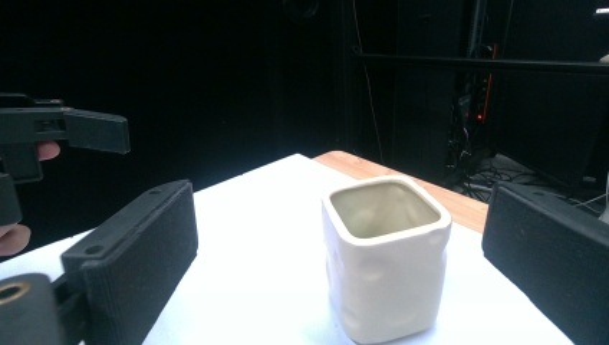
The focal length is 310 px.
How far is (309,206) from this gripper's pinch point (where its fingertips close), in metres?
0.34

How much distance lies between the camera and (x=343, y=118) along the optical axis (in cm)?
152.2

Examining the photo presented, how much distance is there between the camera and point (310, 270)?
13.05 inches

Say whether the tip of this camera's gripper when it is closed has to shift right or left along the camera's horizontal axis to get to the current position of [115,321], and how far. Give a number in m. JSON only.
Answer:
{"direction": "left", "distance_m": 0.046}

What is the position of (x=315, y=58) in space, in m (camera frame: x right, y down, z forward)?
(0.050, -0.528, 1.446)

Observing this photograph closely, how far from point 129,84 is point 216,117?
0.32 m

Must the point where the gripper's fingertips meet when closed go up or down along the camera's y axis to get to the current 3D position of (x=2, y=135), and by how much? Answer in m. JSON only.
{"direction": "up", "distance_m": 0.029}

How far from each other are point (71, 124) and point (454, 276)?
351mm

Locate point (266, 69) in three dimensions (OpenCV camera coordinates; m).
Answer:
(-0.161, -0.432, 1.315)

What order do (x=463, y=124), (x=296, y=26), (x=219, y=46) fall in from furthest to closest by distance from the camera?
(x=463, y=124), (x=296, y=26), (x=219, y=46)

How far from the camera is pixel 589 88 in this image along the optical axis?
52.30 inches

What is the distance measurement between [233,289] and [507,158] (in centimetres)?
226.9

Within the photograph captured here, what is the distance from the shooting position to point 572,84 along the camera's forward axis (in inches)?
55.13

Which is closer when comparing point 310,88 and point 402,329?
point 402,329

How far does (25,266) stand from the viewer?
0.36 m

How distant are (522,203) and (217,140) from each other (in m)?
1.27

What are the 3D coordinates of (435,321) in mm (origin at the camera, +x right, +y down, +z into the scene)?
(112, 128, 266)

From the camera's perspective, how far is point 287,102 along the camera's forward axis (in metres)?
1.42

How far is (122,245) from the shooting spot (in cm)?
6.4

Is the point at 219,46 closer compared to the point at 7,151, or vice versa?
the point at 7,151

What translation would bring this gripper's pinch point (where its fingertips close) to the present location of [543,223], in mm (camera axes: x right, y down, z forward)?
(39, 4, -51)

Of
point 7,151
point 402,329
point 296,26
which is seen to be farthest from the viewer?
point 296,26

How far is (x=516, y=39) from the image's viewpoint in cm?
168.0

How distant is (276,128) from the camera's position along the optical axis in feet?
4.67

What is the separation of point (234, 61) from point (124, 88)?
411 millimetres

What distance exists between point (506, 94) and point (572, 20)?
1.546 feet

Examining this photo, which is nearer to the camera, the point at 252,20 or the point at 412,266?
the point at 412,266
